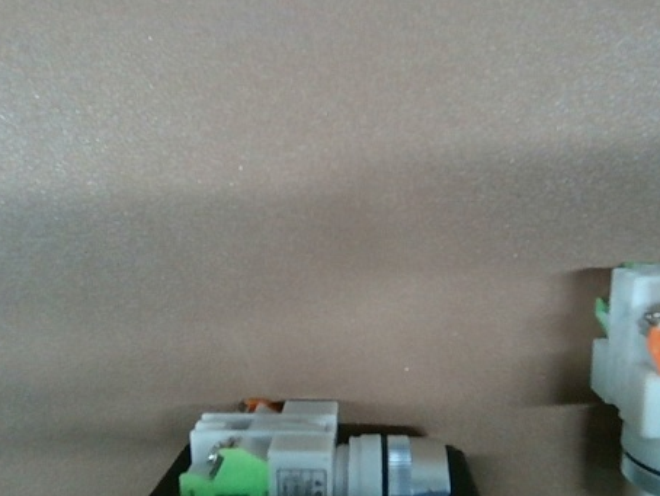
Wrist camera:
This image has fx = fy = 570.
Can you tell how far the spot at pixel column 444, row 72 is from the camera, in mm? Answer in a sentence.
Looking through the camera, the spot at pixel column 444, row 72 is about 134 millimetres away.
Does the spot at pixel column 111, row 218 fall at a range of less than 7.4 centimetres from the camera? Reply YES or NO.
NO
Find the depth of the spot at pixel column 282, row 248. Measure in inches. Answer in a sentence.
The distance between the lens and the spot at pixel column 282, row 248 is 5.6 inches.
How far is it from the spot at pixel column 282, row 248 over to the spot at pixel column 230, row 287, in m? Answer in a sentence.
The spot at pixel column 282, row 248 and the spot at pixel column 230, row 287 sit about 0.017 metres from each other.
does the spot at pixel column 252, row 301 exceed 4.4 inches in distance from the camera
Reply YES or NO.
YES
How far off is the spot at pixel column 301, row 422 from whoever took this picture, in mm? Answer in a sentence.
The spot at pixel column 301, row 422 appears at a camera distance of 135 millimetres.
